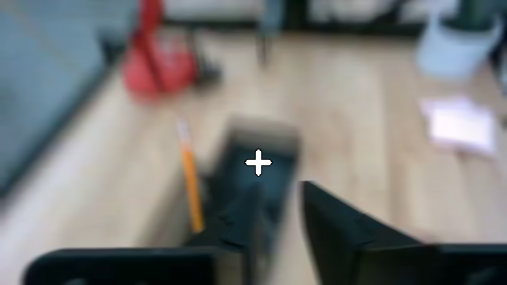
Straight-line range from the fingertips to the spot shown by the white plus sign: 26.4 cm.
